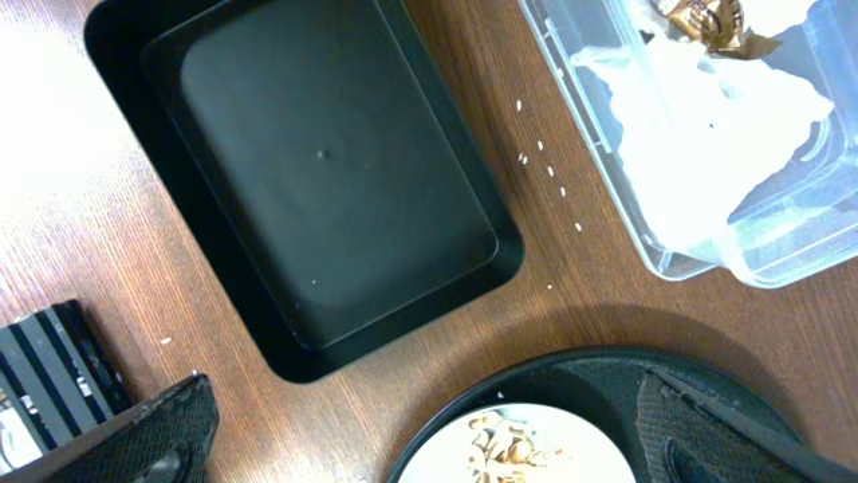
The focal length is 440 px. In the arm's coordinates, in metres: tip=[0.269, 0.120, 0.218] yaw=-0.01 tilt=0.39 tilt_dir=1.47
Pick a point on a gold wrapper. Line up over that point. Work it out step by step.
Gold wrapper: at (725, 34)
Where the gripper would land: (416, 267)
Offset right in the image ≈ 0.207 m
Offset up in the image ≈ 0.163 m
Image right, in the arm's axes = (cos(yaw), sin(yaw)) = (cos(-0.01), sin(-0.01)) = (1.000, -0.010)
Image up, in the arm's axes = (-sin(yaw), cos(yaw)) = (0.010, 1.000)
Move = offset right × image right + offset up × image up = 0.207 × (1.000, -0.010) + 0.163 × (0.010, 1.000) = (0.209, 0.161) m
Target = tip + move = (0.269, 0.120) + (0.209, 0.161) = (0.478, 0.281) m
Distance to move = √(0.209² + 0.161²) = 0.264 m
Lined up before moving (within 0.02 m)? 0.264 ≥ 0.02, so no
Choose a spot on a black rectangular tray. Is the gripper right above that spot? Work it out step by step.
Black rectangular tray: at (282, 94)
Where the gripper would land: (416, 267)
Offset right in the image ≈ -0.096 m
Offset up in the image ≈ 0.123 m
Image right, in the arm's axes = (cos(yaw), sin(yaw)) = (cos(-0.01), sin(-0.01)) = (1.000, -0.010)
Image up, in the arm's axes = (-sin(yaw), cos(yaw)) = (0.010, 1.000)
Move = offset right × image right + offset up × image up = -0.096 × (1.000, -0.010) + 0.123 × (0.010, 1.000) = (-0.095, 0.124) m
Target = tip + move = (0.269, 0.120) + (-0.095, 0.124) = (0.174, 0.244) m
Distance to move = √((-0.095)² + 0.124²) = 0.156 m
Lined up (within 0.02 m)? 0.156 ≥ 0.02, so no
